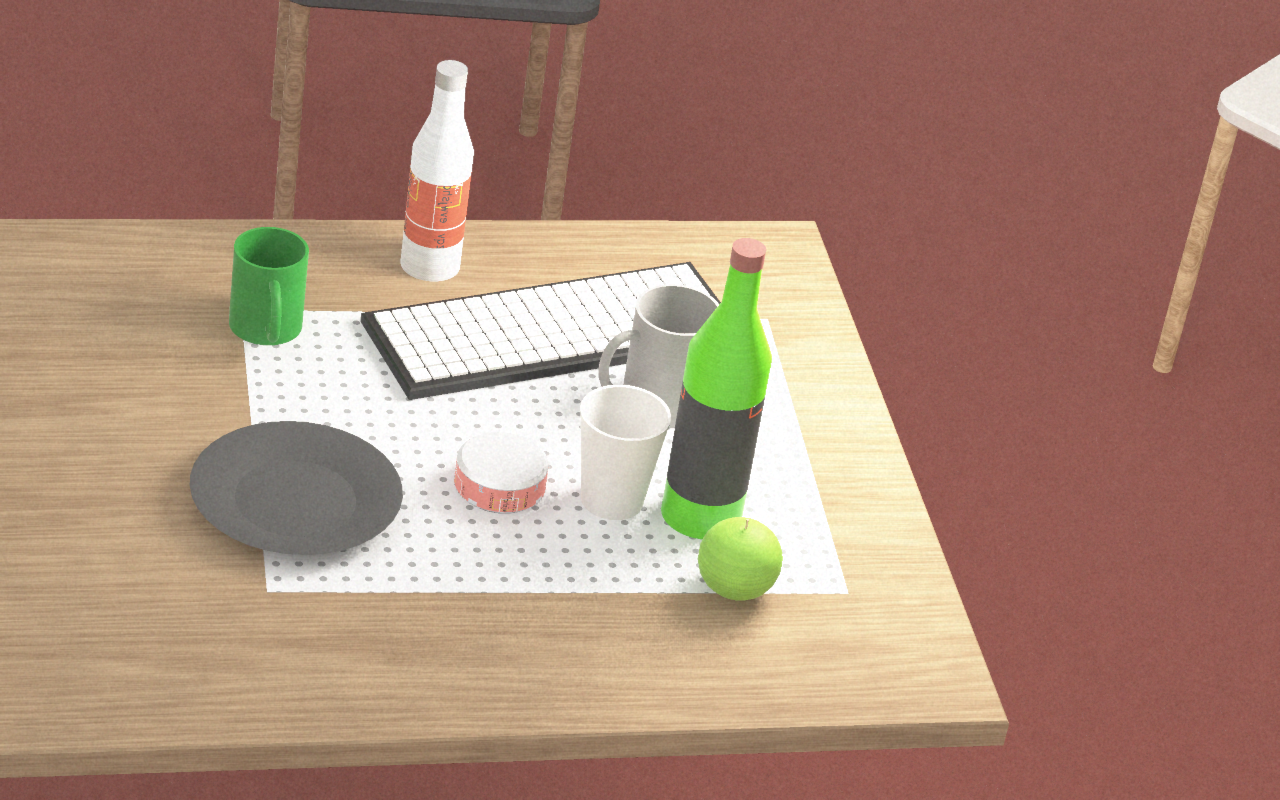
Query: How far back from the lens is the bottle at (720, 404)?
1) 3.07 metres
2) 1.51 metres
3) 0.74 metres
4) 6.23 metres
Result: 1
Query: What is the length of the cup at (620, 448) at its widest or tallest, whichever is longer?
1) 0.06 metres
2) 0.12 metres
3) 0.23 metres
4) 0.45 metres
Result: 2
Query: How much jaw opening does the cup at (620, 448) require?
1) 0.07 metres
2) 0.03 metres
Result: 1
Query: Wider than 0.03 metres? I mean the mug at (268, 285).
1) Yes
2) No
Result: 1
